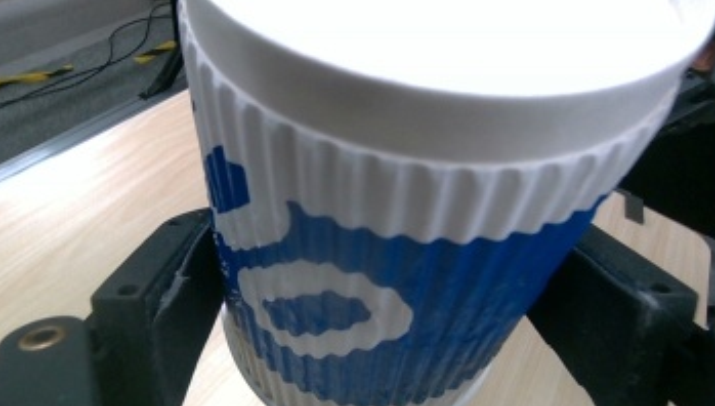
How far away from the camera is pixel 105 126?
1.338 m

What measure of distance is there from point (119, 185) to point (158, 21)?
169.1 cm

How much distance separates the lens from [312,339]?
0.073 metres

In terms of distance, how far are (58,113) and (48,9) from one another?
65.2 centimetres

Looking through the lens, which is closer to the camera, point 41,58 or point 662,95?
point 662,95

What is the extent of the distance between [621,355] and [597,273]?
1.2 cm

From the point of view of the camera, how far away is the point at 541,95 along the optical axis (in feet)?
0.141

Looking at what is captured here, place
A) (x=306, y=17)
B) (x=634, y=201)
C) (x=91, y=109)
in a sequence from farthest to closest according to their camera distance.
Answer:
(x=91, y=109) > (x=634, y=201) > (x=306, y=17)

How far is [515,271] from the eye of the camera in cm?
6.3

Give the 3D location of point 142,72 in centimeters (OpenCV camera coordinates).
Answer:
(-78.0, -47.1, 156.1)

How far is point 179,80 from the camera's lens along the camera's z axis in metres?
1.563

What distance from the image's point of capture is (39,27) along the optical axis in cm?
160.7

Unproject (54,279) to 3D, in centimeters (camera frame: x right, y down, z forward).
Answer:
(-24.2, 6.1, 33.7)

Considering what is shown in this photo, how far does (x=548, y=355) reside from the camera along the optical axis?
1.266ft

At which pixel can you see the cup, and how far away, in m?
(427, 167), 0.047 m

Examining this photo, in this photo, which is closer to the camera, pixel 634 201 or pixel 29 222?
pixel 29 222

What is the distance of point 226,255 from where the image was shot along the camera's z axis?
0.075m

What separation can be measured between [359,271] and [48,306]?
0.359m
